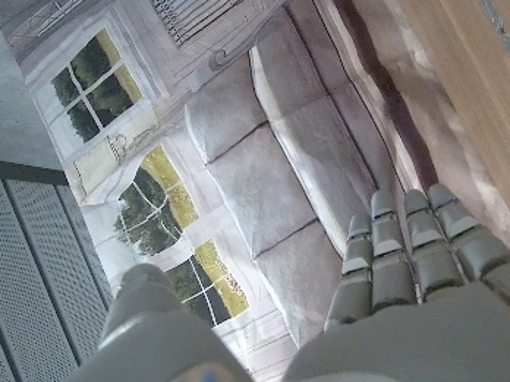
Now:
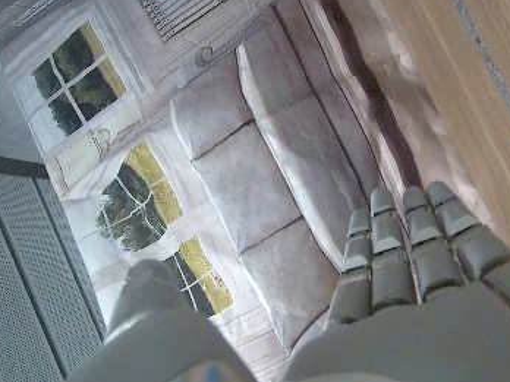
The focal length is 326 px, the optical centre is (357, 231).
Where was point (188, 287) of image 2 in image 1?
[204, 291]
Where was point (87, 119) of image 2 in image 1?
[104, 125]
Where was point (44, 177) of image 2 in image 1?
[64, 184]
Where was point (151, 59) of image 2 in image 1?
[166, 64]
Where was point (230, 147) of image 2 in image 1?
[244, 149]
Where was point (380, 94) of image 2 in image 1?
[395, 92]
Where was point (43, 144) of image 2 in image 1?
[62, 151]
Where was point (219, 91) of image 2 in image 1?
[233, 94]
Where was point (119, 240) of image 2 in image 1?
[136, 245]
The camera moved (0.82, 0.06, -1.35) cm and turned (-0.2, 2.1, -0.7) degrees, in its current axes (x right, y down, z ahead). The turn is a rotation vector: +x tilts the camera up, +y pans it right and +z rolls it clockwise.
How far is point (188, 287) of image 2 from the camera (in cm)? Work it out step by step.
In image 1: (204, 291)
Lens distortion: small
With the camera's turn undone = (204, 291) rotated by (0.2, -2.1, 0.7) degrees = (189, 289)
Disparity in y = 289 − 287 = 2 px, too small to triangulate
Depth by eye ≈ 68.3 cm
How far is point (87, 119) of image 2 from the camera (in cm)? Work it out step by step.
In image 1: (104, 125)
Lens distortion: small, but non-square pixels can throw off triangulation
Depth by eye ≈ 72.9 cm
